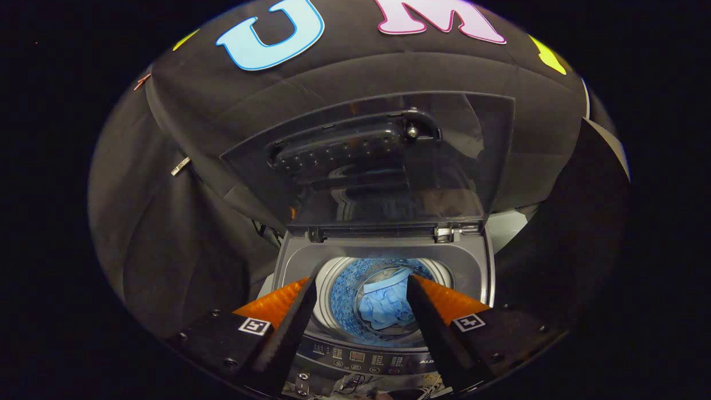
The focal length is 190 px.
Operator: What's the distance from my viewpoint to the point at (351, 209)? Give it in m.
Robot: 0.261
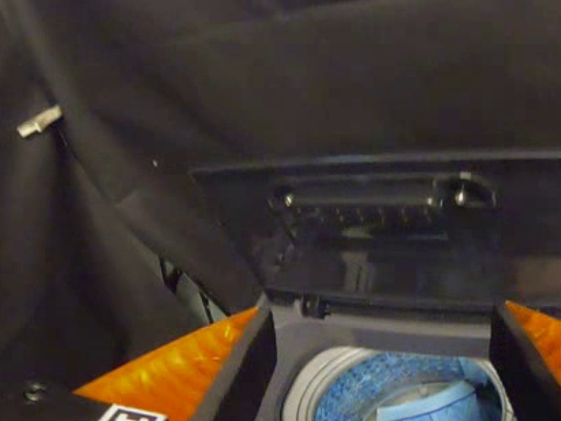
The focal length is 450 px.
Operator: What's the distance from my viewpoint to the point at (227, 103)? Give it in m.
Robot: 0.749
